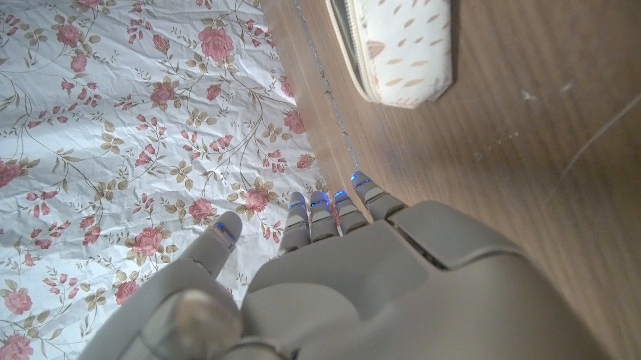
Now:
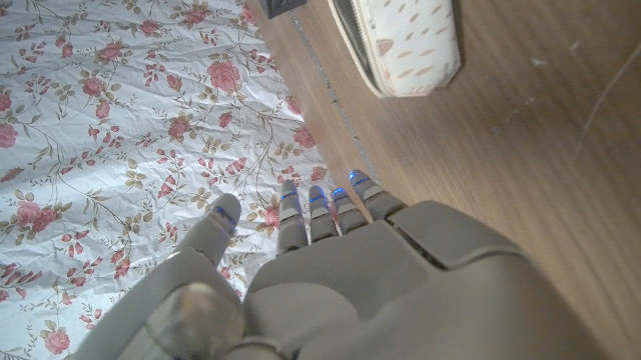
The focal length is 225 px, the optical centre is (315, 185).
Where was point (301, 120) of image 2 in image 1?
[294, 104]
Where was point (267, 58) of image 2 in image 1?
[265, 31]
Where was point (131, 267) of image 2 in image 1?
[102, 235]
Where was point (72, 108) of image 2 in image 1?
[44, 56]
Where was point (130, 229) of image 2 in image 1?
[103, 195]
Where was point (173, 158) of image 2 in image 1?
[155, 126]
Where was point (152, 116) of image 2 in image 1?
[135, 77]
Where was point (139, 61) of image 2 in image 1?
[123, 14]
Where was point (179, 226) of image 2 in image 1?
[156, 198]
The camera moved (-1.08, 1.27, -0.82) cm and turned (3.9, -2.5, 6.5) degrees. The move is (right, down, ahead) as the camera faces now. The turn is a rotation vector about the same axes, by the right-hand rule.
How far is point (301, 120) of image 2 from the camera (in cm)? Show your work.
Same point in image 1: (294, 104)
Lens distortion: small
With the camera's turn undone = (294, 104) rotated by (-3.9, 2.5, -6.5) degrees = (296, 123)
Shift in x = 296 − 301 = -5 px, too small to triangulate
Estimated depth ≈ 60.1 cm
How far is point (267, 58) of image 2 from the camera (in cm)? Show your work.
Same point in image 1: (265, 31)
Lens distortion: small, but non-square pixels can throw off triangulation
Estimated depth ≈ 61.9 cm
